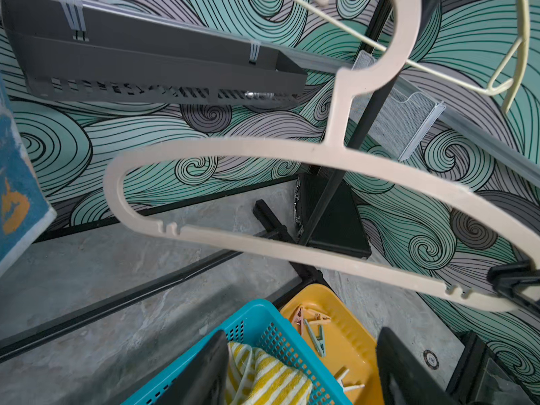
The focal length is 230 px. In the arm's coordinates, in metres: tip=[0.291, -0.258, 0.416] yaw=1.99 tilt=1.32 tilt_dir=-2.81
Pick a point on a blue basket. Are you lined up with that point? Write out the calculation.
Blue basket: at (256, 326)
Where the gripper would land if lowered straight down: below the image
Error right in the image ≈ 0.023 m
Error up in the image ≈ 0.138 m
Image right, in the arm's axes = (cos(yaw), sin(yaw)) = (cos(1.99), sin(1.99)) = (-0.407, 0.913)
Image up, in the arm's axes = (-sin(yaw), cos(yaw)) = (-0.913, -0.407)
Move = error right · image right + error up · image up = 0.023 · (-0.407, 0.913) + 0.138 · (-0.913, -0.407) = (-0.135, -0.035) m
New position = tip + move = (0.291, -0.258) + (-0.135, -0.035) = (0.156, -0.293) m
Distance to move = √((-0.135)² + (-0.035)²) = 0.139 m
Lined up (within 0.02 m)? 0.139 ≥ 0.02, so no
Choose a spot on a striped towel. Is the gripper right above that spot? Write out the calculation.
Striped towel: at (261, 381)
Where the gripper would land if lowered straight down: below the image
Error right in the image ≈ 0.029 m
Error up in the image ≈ 0.042 m
Image right, in the arm's axes = (cos(yaw), sin(yaw)) = (cos(1.99), sin(1.99)) = (-0.407, 0.913)
Image up, in the arm's axes = (-sin(yaw), cos(yaw)) = (-0.913, -0.407)
Move = error right · image right + error up · image up = 0.029 · (-0.407, 0.913) + 0.042 · (-0.913, -0.407) = (-0.050, 0.009) m
New position = tip + move = (0.291, -0.258) + (-0.050, 0.009) = (0.241, -0.249) m
Distance to move = √((-0.050)² + 0.009²) = 0.051 m
Lined up (within 0.02 m)? 0.051 ≥ 0.02, so no
